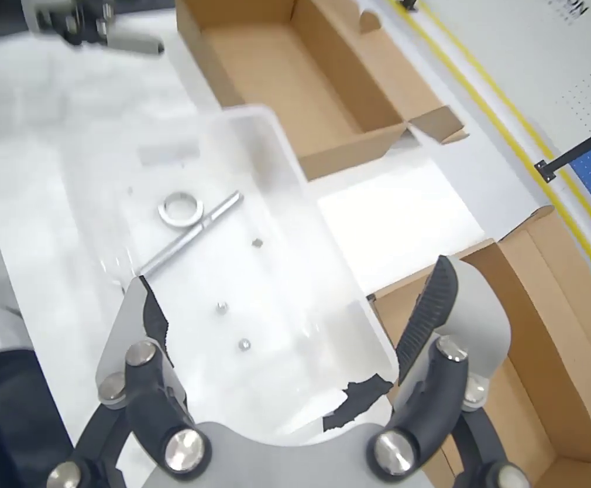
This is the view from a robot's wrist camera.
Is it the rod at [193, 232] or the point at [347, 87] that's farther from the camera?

My answer is the point at [347, 87].

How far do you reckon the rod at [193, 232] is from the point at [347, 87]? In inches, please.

approx 13.2 in

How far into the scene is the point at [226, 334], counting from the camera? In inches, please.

Close to 11.8 in.

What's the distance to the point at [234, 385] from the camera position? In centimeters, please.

About 28.5 cm from the camera.

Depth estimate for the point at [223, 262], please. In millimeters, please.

325 mm.

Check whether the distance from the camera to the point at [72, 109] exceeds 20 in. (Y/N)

N

